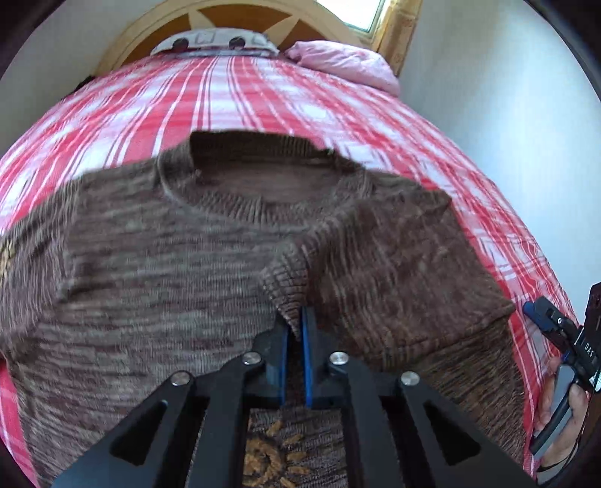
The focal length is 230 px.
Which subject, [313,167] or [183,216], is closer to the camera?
[183,216]

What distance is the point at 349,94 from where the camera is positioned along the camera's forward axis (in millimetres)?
556

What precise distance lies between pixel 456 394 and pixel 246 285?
159mm

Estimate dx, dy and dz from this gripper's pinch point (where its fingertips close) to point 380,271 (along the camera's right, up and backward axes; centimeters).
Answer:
(6.0, 2.4, -2.0)

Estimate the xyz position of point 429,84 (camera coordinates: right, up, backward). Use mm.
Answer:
(1199, 1513, -1331)

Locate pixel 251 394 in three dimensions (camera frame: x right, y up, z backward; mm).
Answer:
(-13, -43, -62)

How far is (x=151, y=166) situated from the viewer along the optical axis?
0.528 ft

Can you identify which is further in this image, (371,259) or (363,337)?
(371,259)

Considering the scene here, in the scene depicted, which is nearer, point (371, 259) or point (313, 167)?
point (371, 259)

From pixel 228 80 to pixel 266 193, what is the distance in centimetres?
47.1

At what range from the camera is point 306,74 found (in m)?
0.650

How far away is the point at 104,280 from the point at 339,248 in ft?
0.506

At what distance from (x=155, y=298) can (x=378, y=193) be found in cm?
21.2

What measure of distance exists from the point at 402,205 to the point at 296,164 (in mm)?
112

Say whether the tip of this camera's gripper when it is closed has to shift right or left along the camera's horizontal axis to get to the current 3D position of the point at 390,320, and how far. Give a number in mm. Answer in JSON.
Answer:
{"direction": "right", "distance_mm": 61}

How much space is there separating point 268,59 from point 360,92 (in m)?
0.473

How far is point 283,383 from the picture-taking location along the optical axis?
6.7 cm

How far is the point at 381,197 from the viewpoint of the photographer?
0.667 feet

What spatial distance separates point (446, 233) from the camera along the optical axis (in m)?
0.202

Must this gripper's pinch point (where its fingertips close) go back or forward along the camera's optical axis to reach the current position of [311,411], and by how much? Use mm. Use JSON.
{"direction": "back", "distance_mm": 32}

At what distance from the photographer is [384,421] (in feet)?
0.151

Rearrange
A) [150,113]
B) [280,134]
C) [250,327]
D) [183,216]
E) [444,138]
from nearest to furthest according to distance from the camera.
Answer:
[250,327], [183,216], [280,134], [150,113], [444,138]

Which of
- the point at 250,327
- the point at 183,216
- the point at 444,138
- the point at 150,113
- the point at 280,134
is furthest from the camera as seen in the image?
the point at 444,138

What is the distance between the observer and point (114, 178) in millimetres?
149

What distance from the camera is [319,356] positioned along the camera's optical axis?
79 millimetres

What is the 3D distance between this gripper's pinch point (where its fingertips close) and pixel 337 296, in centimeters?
2.8

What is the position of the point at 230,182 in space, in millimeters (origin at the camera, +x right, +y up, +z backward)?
(-52, 61, -180)
